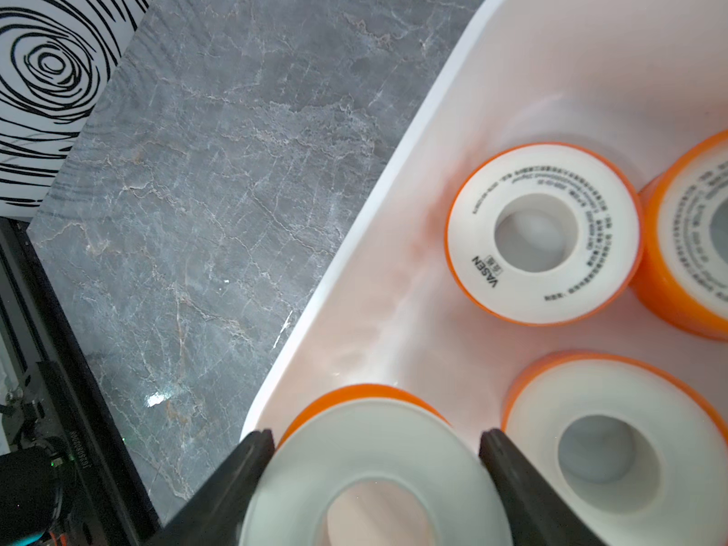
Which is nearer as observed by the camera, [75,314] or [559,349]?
[559,349]

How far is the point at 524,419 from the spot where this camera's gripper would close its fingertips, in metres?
0.061

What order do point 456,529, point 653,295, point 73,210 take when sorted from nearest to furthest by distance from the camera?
point 456,529, point 653,295, point 73,210

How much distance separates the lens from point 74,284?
0.987 feet

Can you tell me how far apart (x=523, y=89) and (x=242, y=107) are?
7.89 inches

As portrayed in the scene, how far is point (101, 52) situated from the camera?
36.6 centimetres

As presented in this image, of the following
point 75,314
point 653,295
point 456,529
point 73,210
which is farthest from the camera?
point 73,210

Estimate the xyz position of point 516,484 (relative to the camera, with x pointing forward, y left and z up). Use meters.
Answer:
(0.070, -0.036, -0.046)

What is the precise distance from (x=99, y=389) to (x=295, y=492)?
0.279m

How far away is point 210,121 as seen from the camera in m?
0.253

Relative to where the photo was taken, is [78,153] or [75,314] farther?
[78,153]

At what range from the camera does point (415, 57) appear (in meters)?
0.185

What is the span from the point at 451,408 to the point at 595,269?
0.086 metres

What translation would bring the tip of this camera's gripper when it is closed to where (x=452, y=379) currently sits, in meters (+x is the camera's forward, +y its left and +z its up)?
(0.055, -0.040, 0.001)

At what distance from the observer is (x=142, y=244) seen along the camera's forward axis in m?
0.267

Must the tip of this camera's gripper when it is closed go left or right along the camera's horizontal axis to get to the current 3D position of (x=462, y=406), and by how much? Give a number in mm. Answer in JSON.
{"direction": "right", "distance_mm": 44}

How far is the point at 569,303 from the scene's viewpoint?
0.368 feet

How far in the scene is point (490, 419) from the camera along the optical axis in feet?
0.464

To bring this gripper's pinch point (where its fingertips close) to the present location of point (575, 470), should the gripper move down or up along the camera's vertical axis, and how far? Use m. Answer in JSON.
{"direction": "down", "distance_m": 0.025}

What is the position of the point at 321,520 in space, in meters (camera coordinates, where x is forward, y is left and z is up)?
(0.079, 0.011, -0.060)

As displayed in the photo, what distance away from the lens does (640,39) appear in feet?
0.367

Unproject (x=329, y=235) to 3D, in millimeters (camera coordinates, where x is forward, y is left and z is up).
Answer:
(194, 21, 22)

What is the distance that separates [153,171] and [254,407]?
24.8 centimetres

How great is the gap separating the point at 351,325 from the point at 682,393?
12.0cm

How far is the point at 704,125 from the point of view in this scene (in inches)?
4.74

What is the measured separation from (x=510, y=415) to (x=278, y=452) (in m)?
0.088

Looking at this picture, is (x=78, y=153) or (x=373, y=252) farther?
(x=78, y=153)
